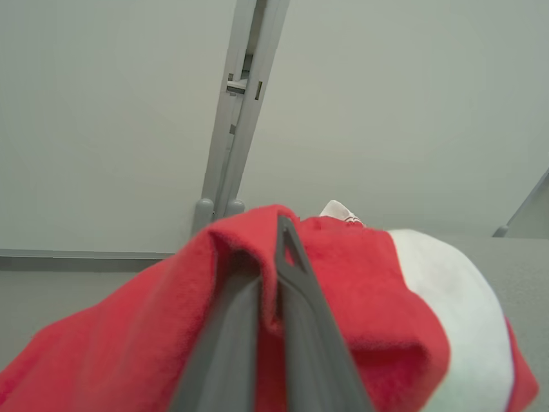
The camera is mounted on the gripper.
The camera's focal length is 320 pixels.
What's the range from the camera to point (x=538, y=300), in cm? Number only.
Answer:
42.3
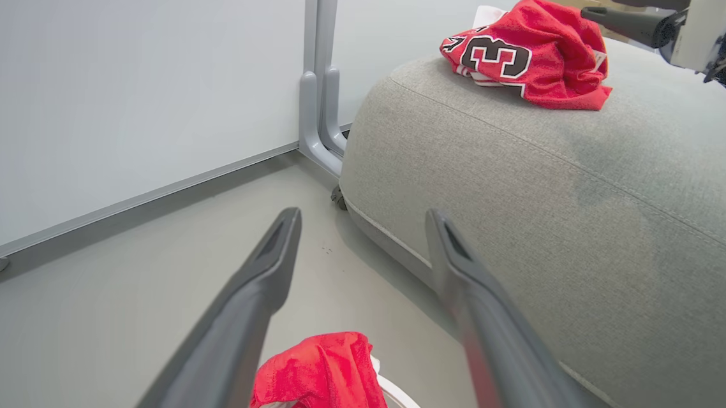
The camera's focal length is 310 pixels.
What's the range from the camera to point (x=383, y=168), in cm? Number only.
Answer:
46.2
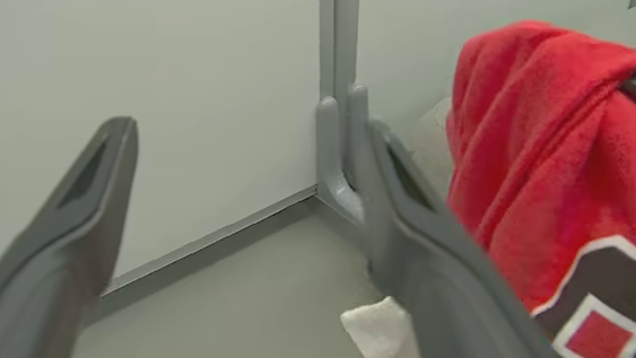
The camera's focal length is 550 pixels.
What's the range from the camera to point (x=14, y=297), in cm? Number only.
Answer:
6.8
